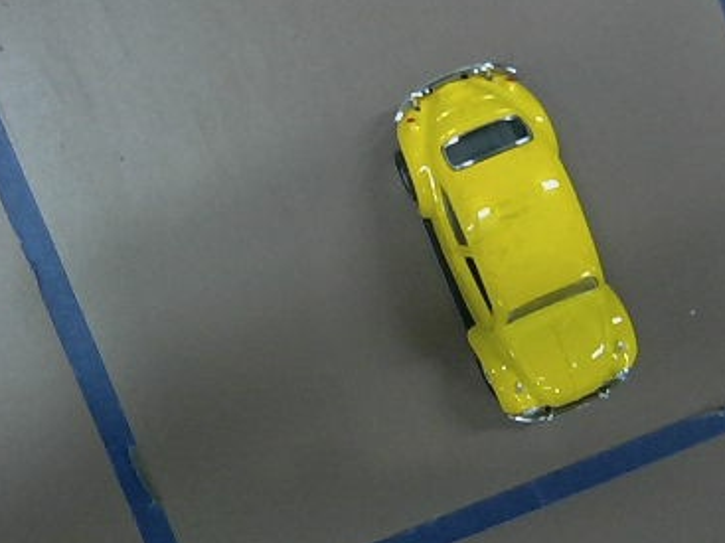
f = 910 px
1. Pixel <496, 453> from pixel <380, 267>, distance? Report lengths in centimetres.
7.3
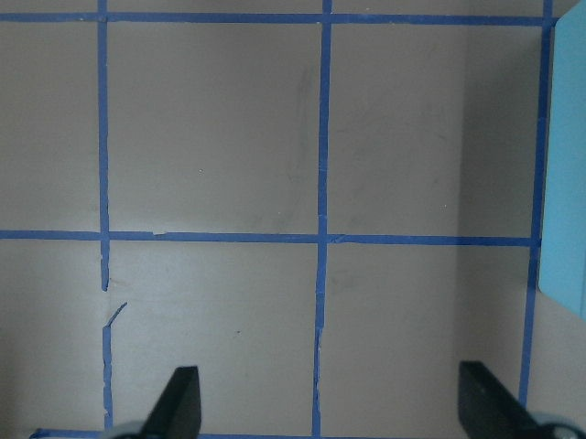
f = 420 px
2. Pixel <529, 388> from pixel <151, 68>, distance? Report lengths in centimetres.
57.0
